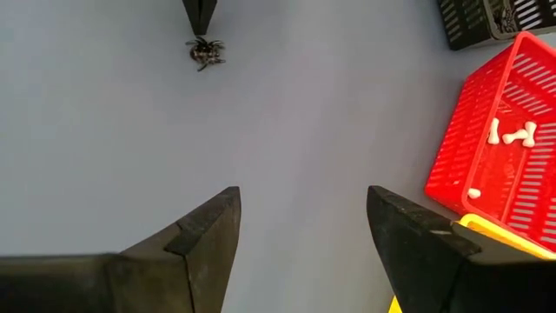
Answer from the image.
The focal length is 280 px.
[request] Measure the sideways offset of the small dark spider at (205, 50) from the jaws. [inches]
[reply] 2.7 inches to the left
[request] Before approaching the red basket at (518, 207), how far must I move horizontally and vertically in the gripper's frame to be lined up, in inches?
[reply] 8.3 inches to the right; 3.1 inches down
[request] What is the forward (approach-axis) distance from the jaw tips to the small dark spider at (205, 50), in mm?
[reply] 145 millimeters
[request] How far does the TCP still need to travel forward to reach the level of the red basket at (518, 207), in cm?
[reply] 12.8 centimeters
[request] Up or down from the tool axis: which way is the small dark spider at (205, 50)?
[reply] up
